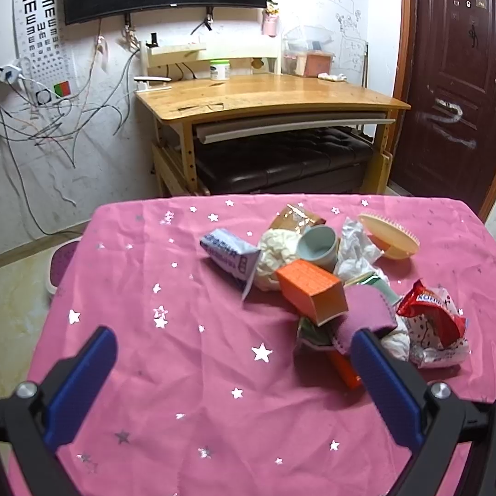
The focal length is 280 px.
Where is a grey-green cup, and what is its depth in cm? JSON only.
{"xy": [317, 246], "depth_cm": 21.9}
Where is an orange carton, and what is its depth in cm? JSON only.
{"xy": [313, 290], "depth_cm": 16.7}
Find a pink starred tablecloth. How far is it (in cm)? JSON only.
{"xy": [155, 378], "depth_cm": 18.8}
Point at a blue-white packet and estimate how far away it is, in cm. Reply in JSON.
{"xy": [229, 254], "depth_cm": 24.6}
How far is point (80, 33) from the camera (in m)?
0.826
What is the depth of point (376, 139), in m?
1.206
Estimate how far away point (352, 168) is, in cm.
122.3
